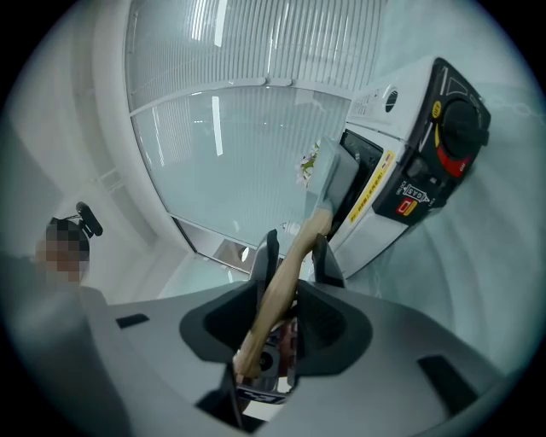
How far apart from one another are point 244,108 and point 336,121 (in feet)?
1.250

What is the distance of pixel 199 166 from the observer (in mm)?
726

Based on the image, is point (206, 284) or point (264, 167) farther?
point (206, 284)

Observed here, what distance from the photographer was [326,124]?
40.9 centimetres

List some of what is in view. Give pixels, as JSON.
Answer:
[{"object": "handle", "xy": [287, 274]}]

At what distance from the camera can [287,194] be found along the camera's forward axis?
69.1 cm

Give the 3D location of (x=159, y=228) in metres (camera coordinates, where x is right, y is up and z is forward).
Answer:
(-2.001, -0.162, 1.805)

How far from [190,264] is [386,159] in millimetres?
2469

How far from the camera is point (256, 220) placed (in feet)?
2.995

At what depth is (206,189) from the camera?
0.848 metres

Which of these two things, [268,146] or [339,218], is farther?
[268,146]

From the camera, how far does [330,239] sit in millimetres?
177

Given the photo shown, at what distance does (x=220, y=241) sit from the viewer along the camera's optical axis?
257.1 centimetres

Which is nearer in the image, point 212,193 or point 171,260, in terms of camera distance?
point 212,193

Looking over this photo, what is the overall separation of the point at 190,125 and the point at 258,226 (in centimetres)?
78.6

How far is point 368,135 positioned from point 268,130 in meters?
0.479

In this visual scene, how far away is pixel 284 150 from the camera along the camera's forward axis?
0.533 m

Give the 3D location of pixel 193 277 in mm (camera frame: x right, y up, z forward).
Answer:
(-1281, -922, 1722)
